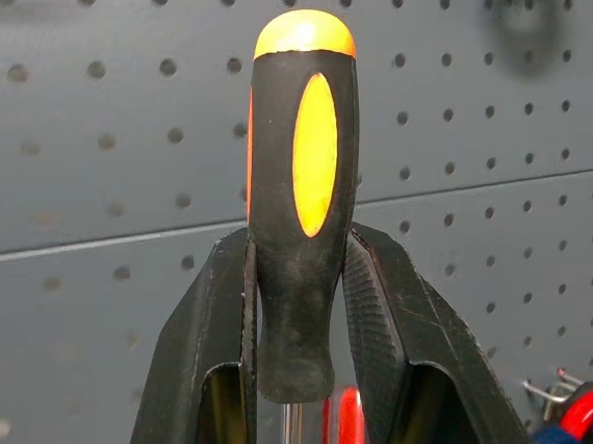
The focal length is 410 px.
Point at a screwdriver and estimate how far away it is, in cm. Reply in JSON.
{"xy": [302, 211], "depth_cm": 8.2}
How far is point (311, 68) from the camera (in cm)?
7.9
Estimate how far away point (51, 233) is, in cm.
15.0
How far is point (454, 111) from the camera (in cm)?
19.2
